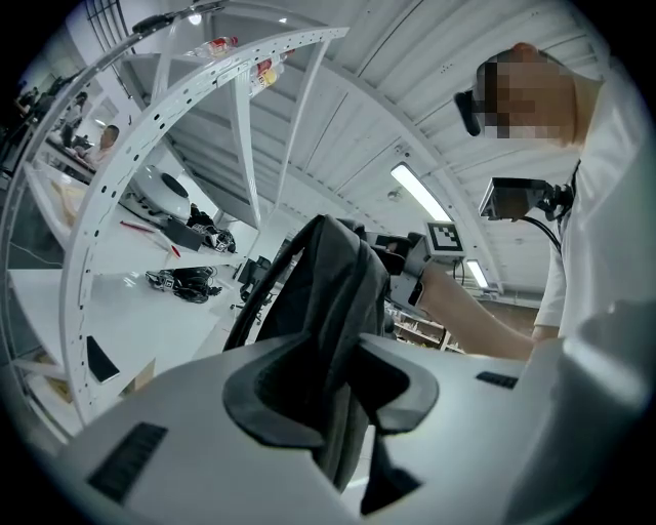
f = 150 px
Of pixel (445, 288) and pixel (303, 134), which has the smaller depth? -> pixel (445, 288)
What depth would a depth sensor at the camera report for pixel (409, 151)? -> 1.4 meters
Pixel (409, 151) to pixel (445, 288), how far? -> 2.0 meters
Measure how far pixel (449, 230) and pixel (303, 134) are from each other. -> 2.5 meters
